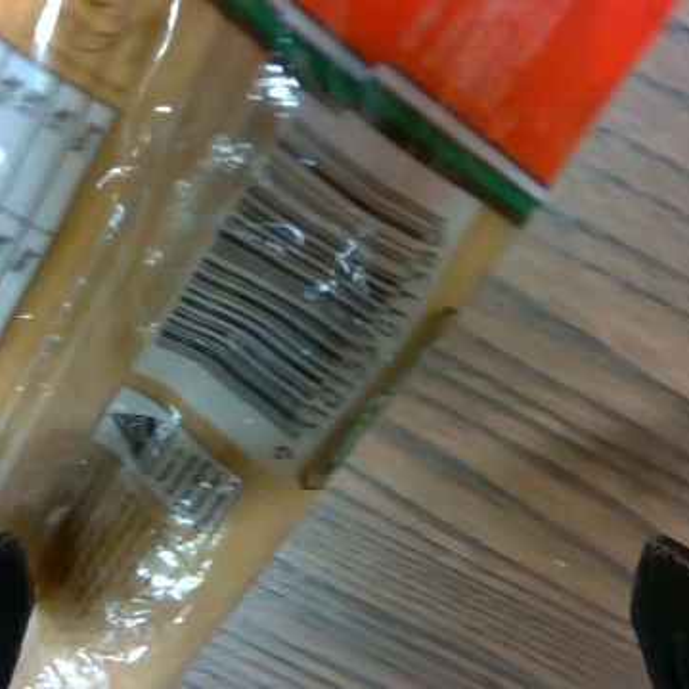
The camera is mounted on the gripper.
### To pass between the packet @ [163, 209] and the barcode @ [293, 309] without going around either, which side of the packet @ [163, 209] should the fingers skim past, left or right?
right

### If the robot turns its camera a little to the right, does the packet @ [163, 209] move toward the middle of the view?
no

